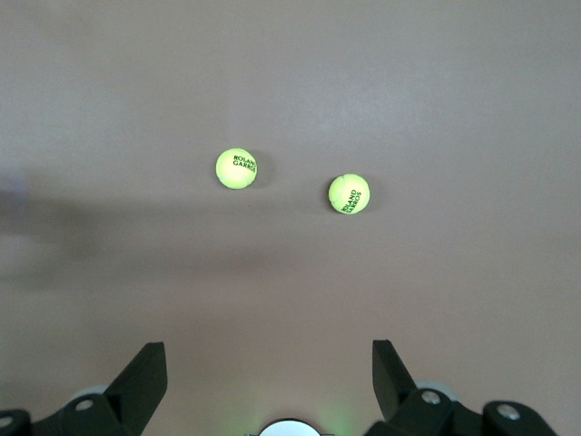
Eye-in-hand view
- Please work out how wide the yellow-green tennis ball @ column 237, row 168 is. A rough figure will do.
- Approx. 65 mm.
